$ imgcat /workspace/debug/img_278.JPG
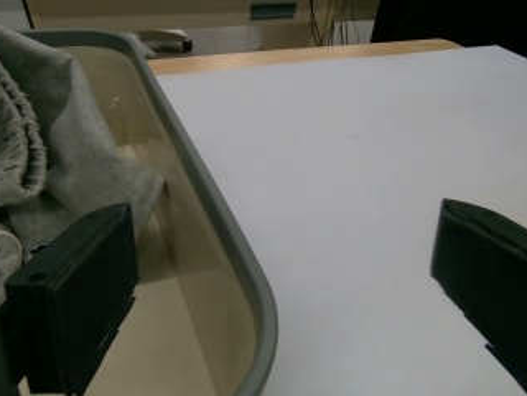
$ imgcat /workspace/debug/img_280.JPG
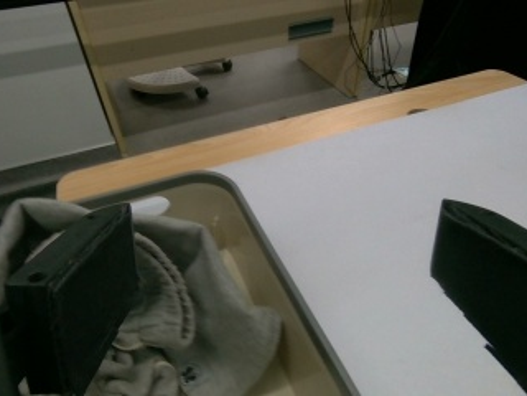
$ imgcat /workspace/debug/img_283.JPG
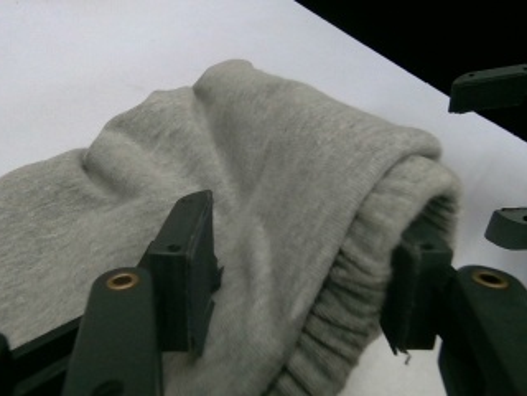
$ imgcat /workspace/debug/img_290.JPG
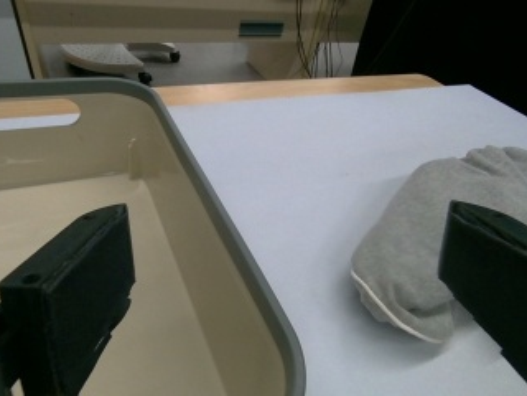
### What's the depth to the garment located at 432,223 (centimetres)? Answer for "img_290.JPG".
26.9 centimetres

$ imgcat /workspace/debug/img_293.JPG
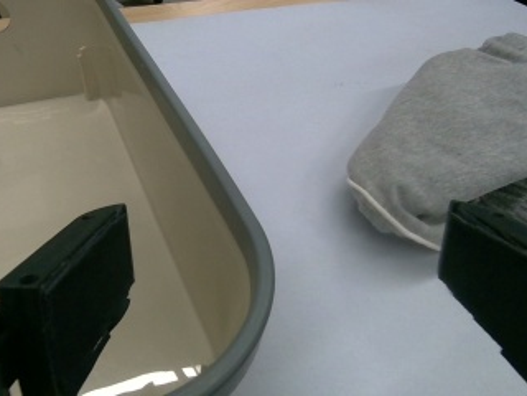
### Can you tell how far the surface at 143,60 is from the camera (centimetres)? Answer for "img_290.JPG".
200.3 centimetres

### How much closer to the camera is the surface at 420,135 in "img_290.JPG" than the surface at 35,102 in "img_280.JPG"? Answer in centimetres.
74.4 centimetres

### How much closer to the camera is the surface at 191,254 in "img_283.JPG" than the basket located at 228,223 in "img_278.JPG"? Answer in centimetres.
4.7 centimetres

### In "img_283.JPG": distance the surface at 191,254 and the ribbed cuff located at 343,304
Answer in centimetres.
3.9 centimetres

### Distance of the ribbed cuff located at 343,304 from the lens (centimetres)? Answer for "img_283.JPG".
8.8 centimetres

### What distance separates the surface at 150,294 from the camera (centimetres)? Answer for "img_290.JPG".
23.6 centimetres

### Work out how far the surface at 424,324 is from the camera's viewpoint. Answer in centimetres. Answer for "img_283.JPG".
7.9 centimetres

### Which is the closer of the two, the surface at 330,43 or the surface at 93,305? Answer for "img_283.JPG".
the surface at 93,305

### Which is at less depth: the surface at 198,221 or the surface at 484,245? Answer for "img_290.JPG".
the surface at 484,245

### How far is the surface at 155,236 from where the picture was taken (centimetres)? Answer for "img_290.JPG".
27.3 centimetres

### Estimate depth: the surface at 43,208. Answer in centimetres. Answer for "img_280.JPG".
19.7 centimetres

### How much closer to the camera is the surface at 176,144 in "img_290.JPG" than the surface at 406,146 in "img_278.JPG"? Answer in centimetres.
12.3 centimetres

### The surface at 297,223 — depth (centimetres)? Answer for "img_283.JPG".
9.4 centimetres

